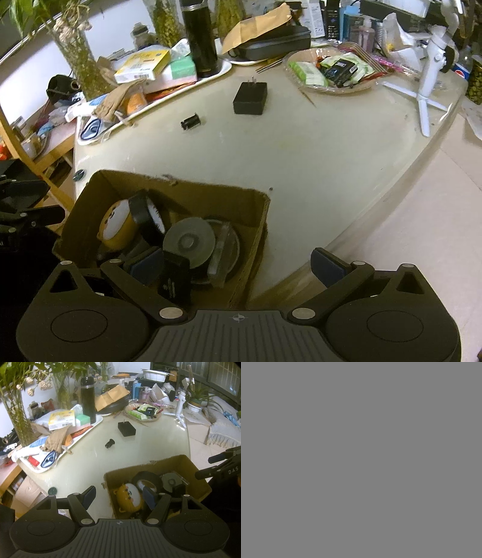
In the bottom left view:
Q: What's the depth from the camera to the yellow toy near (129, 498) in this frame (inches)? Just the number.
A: 8.9
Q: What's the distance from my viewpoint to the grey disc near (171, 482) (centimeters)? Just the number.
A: 25.7
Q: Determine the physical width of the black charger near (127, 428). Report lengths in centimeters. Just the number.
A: 6.6
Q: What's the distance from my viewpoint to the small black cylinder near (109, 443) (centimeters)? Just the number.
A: 40.4
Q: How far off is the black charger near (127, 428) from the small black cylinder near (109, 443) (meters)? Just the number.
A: 0.114
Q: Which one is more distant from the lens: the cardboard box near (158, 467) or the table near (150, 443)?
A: table
